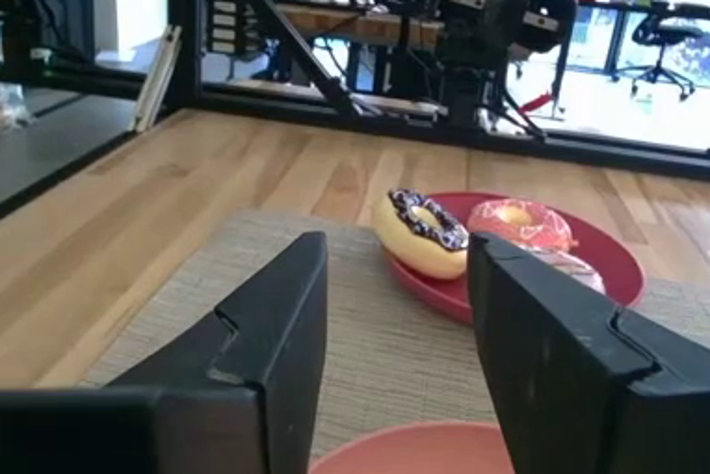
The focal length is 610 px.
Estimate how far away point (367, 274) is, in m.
0.454
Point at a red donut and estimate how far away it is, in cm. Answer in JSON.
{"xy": [513, 218], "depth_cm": 49.4}
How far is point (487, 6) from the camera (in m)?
0.557
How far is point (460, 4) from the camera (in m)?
0.572
